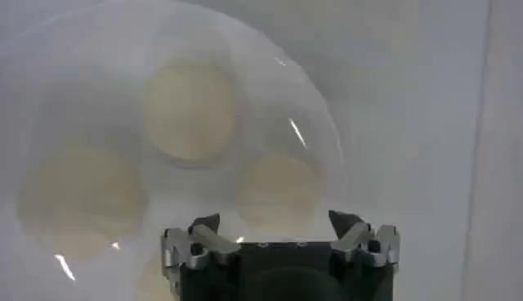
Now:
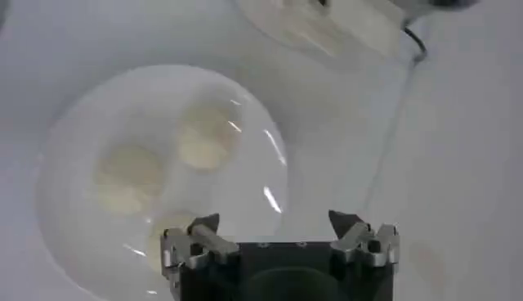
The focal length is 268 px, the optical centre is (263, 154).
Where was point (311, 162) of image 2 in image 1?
[375, 120]
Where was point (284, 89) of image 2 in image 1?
[304, 17]
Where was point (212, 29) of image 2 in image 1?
out of view
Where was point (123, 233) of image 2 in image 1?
[99, 283]
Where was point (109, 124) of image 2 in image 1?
[34, 117]
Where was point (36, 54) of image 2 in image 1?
out of view
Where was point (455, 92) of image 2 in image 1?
out of view
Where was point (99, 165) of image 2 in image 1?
[35, 184]
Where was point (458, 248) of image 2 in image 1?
out of view
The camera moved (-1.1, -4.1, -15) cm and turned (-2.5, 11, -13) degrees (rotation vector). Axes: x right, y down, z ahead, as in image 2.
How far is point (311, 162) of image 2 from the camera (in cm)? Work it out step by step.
Same point in image 1: (375, 120)
Lens distortion: small
Without the rotation = (375, 120) rotated by (2.5, -11, 13) degrees = (325, 130)
Disparity in y = 130 - 162 = -32 px
Pixels from centre = 130 - 154 = -24 px
Depth = (focal length * move down - pixels from centre * move ahead) / disparity = (268 * (-4.1) - (-24) * (-15)) / (-32) = (-1098.8 - 360) / (-32) = -1458.8 / (-32) = 45.6 cm
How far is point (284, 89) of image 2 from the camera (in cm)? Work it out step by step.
Same point in image 1: (304, 17)
Lens distortion: small
Without the rotation = (304, 17) rotated by (2.5, -11, 13) degrees = (284, 12)
Disparity in y = 12 - 89 = -77 px
Pixels from centre = 12 - 154 = -142 px
Depth = (focal length * move down - pixels from centre * move ahead) / disparity = (268 * (-4.1) - (-142) * (-15)) / (-77) = (-1098.8 - 2130) / (-77) = -3228.8 / (-77) = 41.9 cm
